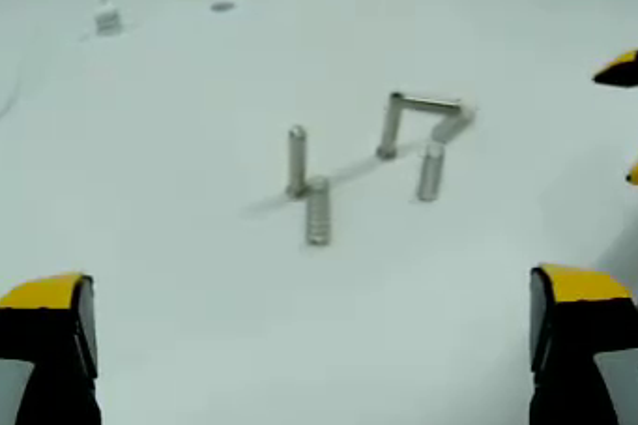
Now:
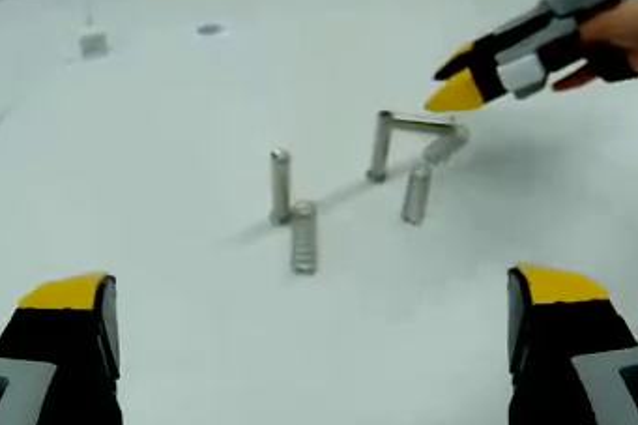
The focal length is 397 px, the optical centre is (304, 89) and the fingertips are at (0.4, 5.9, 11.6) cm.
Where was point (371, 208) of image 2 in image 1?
[383, 184]
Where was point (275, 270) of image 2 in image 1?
[289, 243]
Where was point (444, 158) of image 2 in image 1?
[451, 137]
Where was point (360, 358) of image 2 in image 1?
[371, 327]
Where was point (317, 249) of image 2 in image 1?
[330, 222]
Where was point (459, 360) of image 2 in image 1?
[466, 335]
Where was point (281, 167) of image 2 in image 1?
[298, 144]
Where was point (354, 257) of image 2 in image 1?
[367, 231]
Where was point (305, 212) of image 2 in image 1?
[319, 187]
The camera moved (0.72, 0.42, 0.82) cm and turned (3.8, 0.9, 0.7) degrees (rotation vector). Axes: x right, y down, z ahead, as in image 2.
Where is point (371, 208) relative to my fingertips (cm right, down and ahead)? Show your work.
Match in image 1: (383, 184)
Lens distortion: small
Without the rotation = (383, 184) rotated by (-3.8, -0.9, -0.7) degrees = (379, 211)
Parallax in x = 379 - 371 = 8 px, too small to triangulate
Depth ≈ 27.3 cm
Right of the camera ≈ 4.8 cm
Down from the camera ≈ 8.6 cm
Offset = (right, down, depth) - fingertips = (4.8, 8.6, 27.3) - (0.4, 5.9, 11.6) = (4.4, 2.7, 15.7) cm
Between the fingers? no
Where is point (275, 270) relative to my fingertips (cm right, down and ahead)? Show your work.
Match in image 1: (289, 243)
Lens distortion: too large to triangulate
Depth ≈ 22.6 cm
Right of the camera ≈ -1.8 cm
Down from the camera ≈ 11.1 cm
Offset = (right, down, depth) - fingertips = (-1.8, 11.1, 22.6) - (0.4, 5.9, 11.6) = (-2.2, 5.2, 11.0) cm
Between the fingers? no
